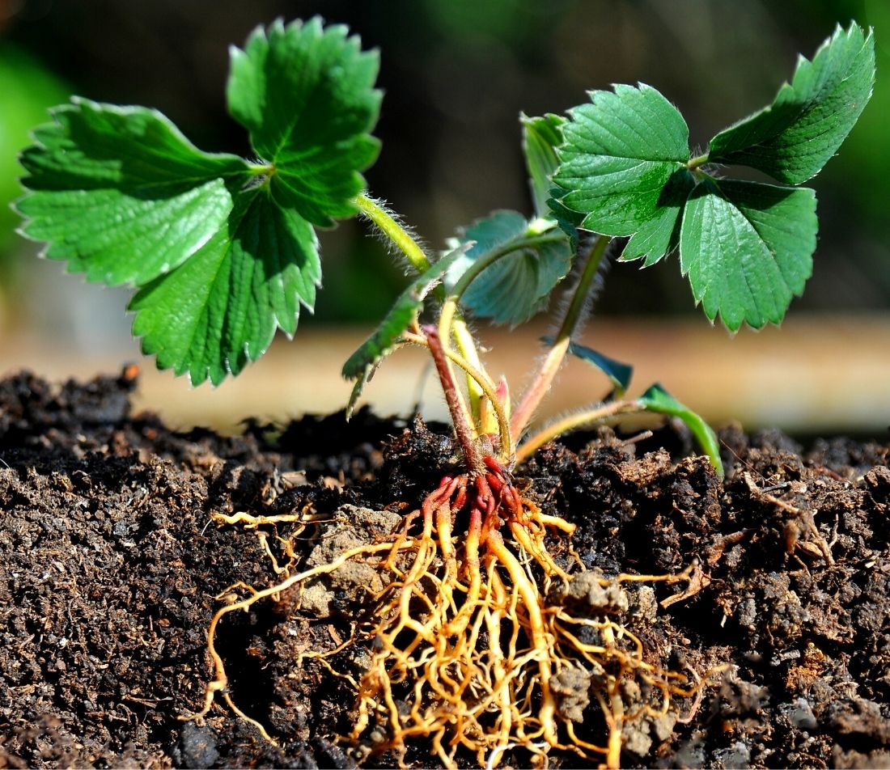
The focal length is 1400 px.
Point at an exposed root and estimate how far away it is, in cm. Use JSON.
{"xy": [487, 635], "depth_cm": 29.8}
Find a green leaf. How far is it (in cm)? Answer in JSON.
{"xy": [122, 192], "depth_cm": 29.7}
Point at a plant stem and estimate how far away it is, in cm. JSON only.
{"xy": [558, 344], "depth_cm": 33.5}
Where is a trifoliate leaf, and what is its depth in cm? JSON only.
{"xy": [208, 201], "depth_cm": 30.4}
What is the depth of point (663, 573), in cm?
30.0
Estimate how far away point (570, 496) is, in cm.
31.3
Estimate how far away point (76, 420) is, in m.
0.395
